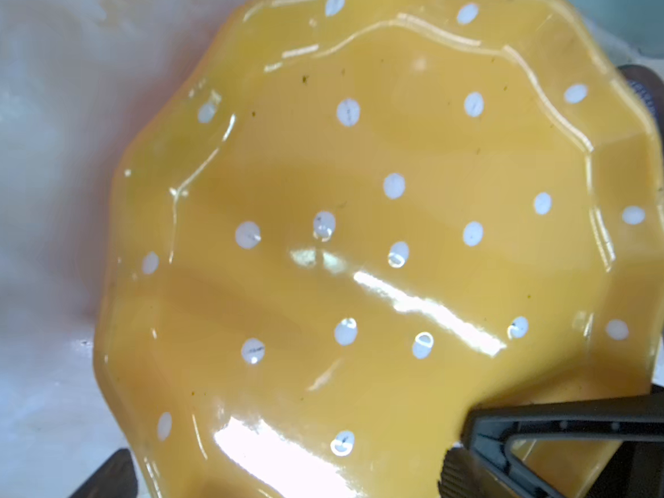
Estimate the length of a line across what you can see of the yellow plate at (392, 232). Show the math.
True size ≈ 15.8 cm
Edge pixels: (182, 88), (510, 403)
Size in pixels = √((510 - 182)² + (403 - 88)²) = 455 px
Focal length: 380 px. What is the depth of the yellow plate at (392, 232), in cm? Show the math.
Distance from the camera = focal length · true size / size in pixels = 380 · 15.8 / 455 = 13.2 cm
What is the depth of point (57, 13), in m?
0.099
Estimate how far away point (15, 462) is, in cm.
12.6
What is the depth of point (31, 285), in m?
0.114
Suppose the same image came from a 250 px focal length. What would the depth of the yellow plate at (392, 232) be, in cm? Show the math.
Distance from the camera = focal length · true size / size in pixels = 250 · 15.8 / 455 = 8.7 cm
